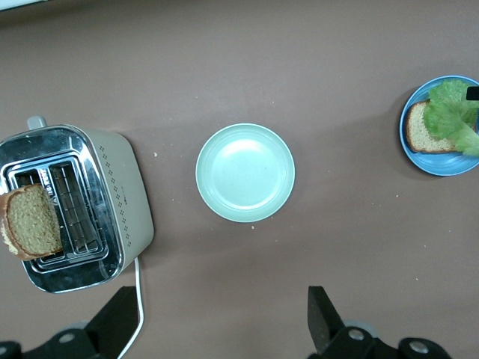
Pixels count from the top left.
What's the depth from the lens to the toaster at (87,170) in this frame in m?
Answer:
roughly 0.421 m
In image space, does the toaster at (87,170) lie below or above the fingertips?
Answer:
above
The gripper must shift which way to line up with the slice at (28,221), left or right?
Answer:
left
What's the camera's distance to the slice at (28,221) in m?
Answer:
roughly 0.407 m
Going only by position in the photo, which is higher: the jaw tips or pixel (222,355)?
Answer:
the jaw tips
